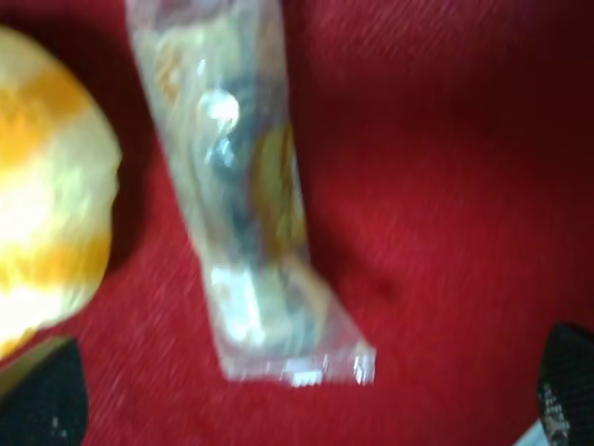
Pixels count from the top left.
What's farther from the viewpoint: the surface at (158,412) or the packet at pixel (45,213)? the surface at (158,412)
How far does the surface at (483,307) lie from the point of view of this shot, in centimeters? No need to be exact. 21 centimeters
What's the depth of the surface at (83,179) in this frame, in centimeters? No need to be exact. 16 centimeters
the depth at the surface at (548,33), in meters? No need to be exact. 0.19 meters
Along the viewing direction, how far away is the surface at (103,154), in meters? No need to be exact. 0.16 meters
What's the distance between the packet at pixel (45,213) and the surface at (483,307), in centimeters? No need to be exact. 15 centimeters
